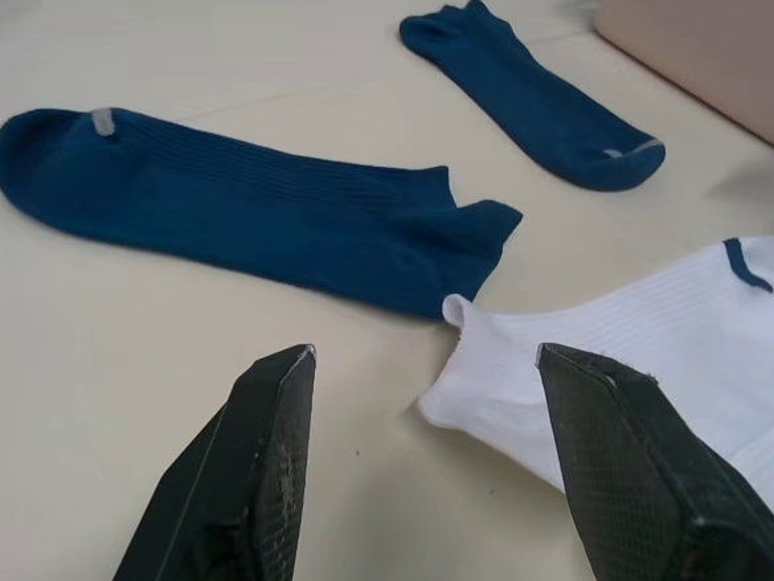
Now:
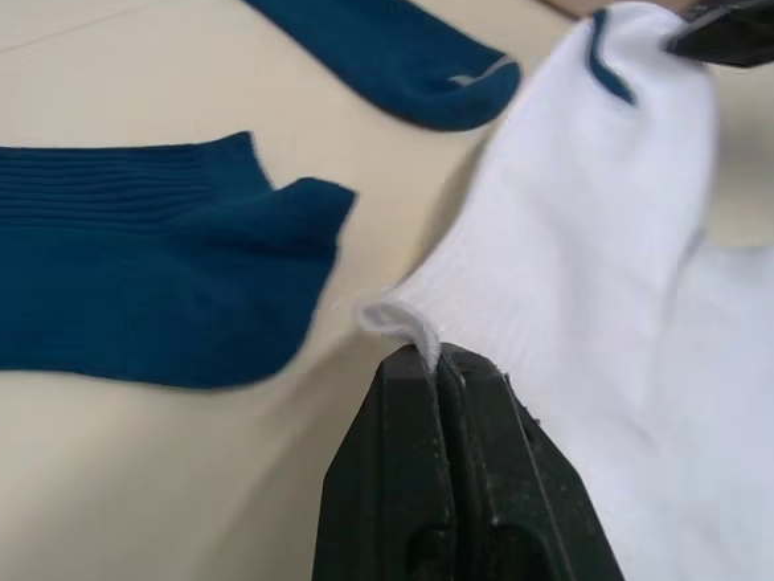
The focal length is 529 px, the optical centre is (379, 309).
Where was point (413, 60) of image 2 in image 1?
[575, 134]
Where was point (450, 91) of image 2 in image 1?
[603, 160]
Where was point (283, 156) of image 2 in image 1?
[467, 188]
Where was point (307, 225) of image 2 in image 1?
[481, 233]
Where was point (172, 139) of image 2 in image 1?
[392, 165]
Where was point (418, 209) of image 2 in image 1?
[563, 241]
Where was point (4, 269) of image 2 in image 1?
[286, 224]
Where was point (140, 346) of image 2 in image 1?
[362, 285]
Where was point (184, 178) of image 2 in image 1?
[400, 189]
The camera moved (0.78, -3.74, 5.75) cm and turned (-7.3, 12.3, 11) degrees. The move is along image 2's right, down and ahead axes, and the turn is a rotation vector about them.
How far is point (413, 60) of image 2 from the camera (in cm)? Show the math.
Same point in image 1: (575, 134)
Lens distortion: small
Corrected for the turn = (575, 134) rotated by (7.3, -12.3, -11) degrees = (418, 42)
Disparity in y = 42 - 60 = -18 px
Pixels from centre = 42 - 309 = -267 px
Depth = (focal length * move down - pixels from centre * move ahead) / disparity = (529 * (-3.74) - (-267) * 5.75) / (-18) = (-1978.46 - (-1535.25)) / (-18) = -443.21 / (-18) = 24.6 cm
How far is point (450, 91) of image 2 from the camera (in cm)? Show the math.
Same point in image 1: (603, 160)
Lens distortion: small
Corrected for the turn = (603, 160) rotated by (7.3, -12.3, -11) degrees = (449, 66)
Disparity in y = 66 - 91 = -25 px
Pixels from centre = 66 - 309 = -243 px
Depth = (focal length * move down - pixels from centre * move ahead) / disparity = (529 * (-3.74) - (-243) * 5.75) / (-25) = (-1978.46 - (-1397.25)) / (-25) = -581.21 / (-25) = 23.2 cm
